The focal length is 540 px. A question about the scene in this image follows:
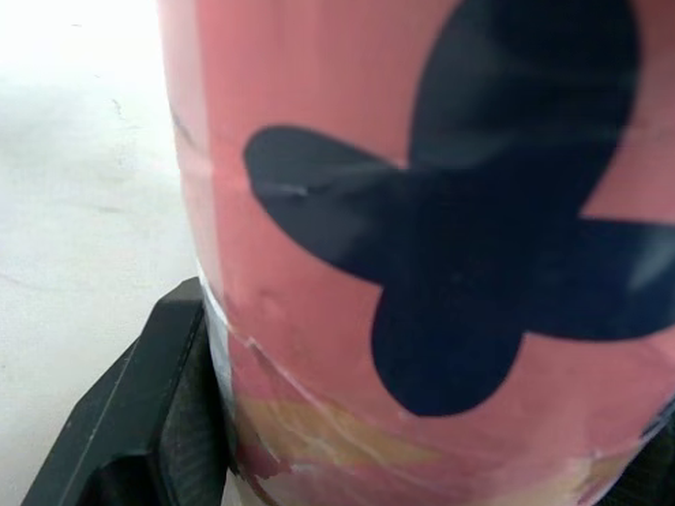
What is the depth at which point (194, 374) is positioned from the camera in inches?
2.64

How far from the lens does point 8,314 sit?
0.122 metres

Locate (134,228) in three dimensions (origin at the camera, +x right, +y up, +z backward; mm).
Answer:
(-54, 7, -144)

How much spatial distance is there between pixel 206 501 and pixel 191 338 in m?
0.021

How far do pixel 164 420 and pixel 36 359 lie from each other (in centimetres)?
6.9

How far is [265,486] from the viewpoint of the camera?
6.8cm

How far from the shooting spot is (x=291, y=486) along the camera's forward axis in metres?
0.064

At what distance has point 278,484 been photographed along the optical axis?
6.5 centimetres

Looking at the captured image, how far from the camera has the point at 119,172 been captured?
0.161 metres

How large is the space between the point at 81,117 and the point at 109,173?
1.37 inches

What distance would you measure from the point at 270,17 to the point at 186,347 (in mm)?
40

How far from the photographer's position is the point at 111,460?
58 mm

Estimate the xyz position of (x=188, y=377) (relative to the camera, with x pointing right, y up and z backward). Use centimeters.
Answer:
(-1.8, -1.5, -6.6)

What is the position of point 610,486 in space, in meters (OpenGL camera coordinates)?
(0.035, -0.030, -0.067)

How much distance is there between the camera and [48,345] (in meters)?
0.116

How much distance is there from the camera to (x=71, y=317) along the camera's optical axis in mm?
122

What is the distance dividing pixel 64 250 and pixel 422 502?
11.4 centimetres
